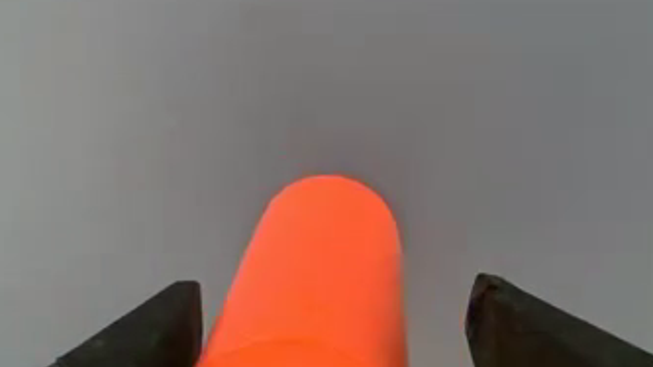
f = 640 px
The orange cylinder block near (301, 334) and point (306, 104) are seven centimetres apart.
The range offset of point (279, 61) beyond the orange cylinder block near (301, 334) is six centimetres.
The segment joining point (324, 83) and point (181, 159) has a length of four centimetres.
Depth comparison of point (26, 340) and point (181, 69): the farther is point (26, 340).
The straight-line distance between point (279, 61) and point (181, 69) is two centimetres.
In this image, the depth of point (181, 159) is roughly fifteen centimetres.
